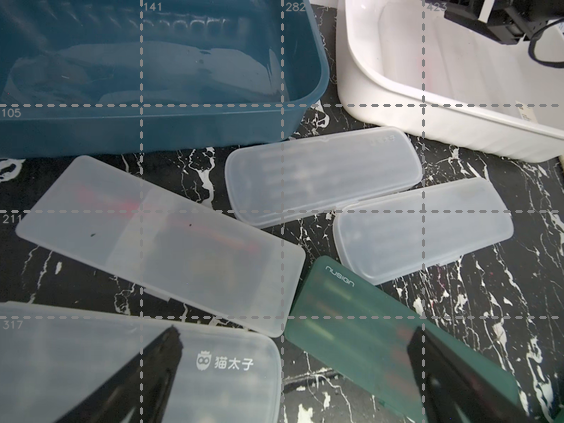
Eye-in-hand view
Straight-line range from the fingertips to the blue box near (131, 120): 17.0 centimetres.
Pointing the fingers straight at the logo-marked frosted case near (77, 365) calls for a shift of 14.7 centimetres to the left and 7.2 centimetres down.
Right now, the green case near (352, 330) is 11.1 centimetres from the gripper tips.
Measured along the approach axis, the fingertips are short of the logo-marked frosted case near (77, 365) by 3.3 centimetres.
